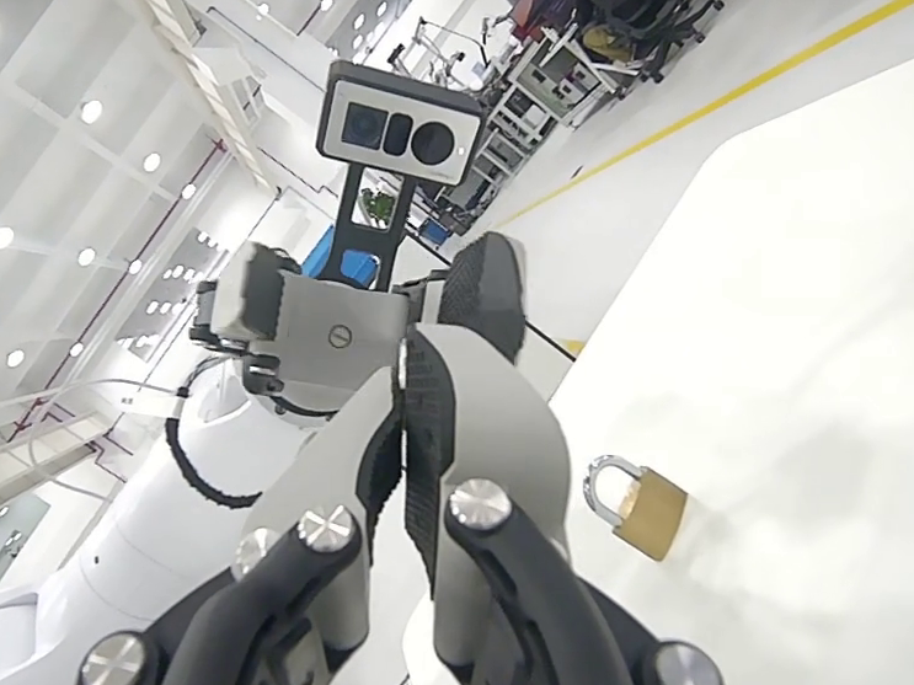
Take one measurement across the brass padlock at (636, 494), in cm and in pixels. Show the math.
Actual size ≈ 4.3 cm
Edge pixels: (613, 533), (652, 470)
Apparent size = √((652 − 613)² + (533 − 470)²) = 74 px
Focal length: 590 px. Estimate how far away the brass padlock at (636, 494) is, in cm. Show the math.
Depth = focal length × actual size ÷ apparent size = 590 × 4.3 ÷ 74 = 34.3 cm
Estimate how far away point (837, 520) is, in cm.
24.9
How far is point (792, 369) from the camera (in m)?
0.327
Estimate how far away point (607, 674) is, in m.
0.066
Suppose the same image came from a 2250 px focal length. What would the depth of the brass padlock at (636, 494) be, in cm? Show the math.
Depth = focal length × actual size ÷ apparent size = 2250 × 4.3 ÷ 74 = 130.7 cm
